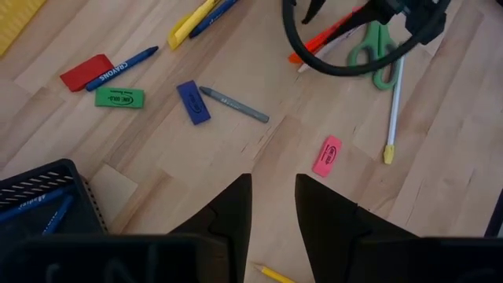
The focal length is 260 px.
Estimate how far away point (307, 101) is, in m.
0.324
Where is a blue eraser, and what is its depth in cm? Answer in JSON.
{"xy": [187, 89], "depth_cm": 28.6}
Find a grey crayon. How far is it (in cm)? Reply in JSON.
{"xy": [221, 97], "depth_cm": 29.5}
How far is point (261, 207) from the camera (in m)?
0.296
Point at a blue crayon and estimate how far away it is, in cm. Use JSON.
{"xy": [107, 77], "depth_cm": 26.9}
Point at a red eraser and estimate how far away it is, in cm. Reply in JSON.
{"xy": [95, 67], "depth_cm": 26.7}
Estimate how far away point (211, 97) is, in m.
0.295
